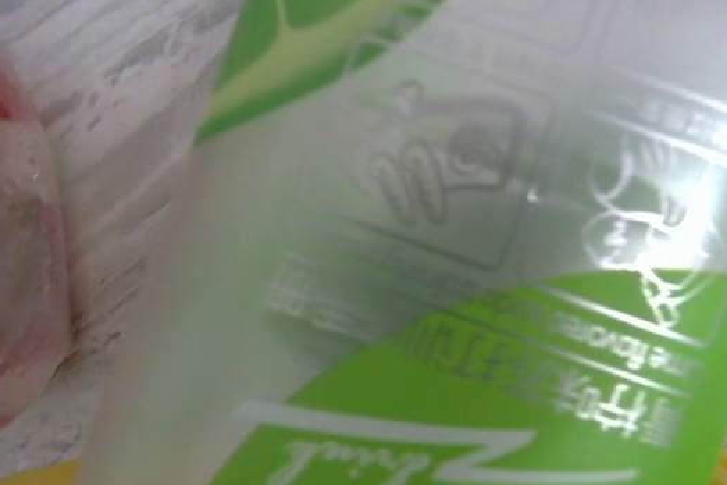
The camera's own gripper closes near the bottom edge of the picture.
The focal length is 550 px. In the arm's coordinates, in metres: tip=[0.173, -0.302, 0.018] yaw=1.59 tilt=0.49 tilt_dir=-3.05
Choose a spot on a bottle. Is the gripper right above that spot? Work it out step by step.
Bottle: pixel (442, 348)
Spot straight below the gripper: (418, 471)
Error right in the image ≈ 0.003 m
Error up in the image ≈ 0.026 m
Image right, in the arm's axes = (cos(yaw), sin(yaw)) = (cos(1.59), sin(1.59)) = (-0.019, 1.000)
Image up, in the arm's axes = (-sin(yaw), cos(yaw)) = (-1.000, -0.019)
Move = error right × image right + error up × image up = 0.003 × (-0.019, 1.000) + 0.026 × (-1.000, -0.019) = (-0.026, 0.003) m
Target = tip + move = (0.173, -0.302) + (-0.026, 0.003) = (0.147, -0.299) m
Length of the move = √((-0.026)² + 0.003²) = 0.026 m
Lined up (within 0.02 m)? 0.026 ≥ 0.02, so no
